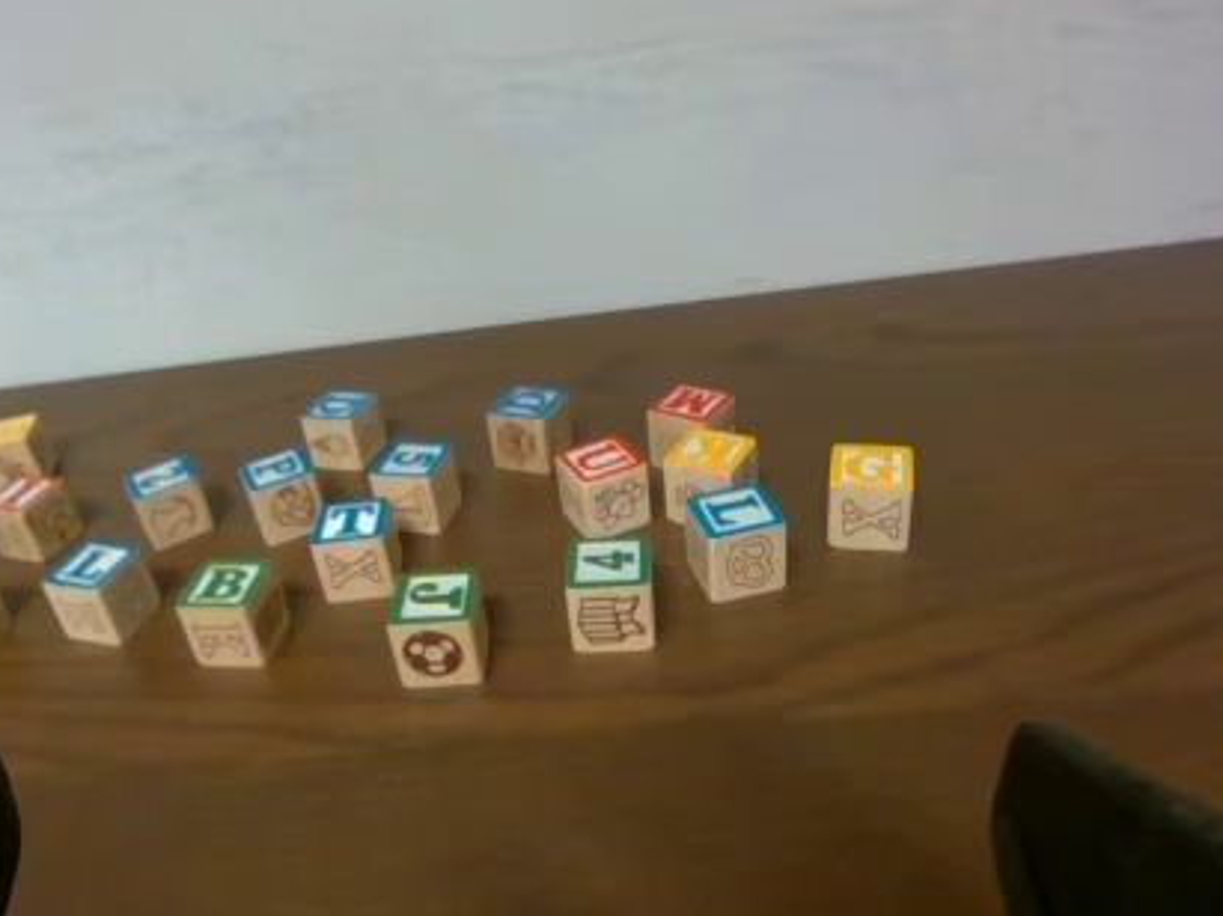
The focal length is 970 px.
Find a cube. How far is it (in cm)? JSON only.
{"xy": [739, 524], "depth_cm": 35.3}
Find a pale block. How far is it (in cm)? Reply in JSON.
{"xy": [340, 420], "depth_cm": 47.2}
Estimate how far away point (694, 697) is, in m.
0.33
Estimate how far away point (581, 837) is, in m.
0.28
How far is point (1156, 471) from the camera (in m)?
0.39
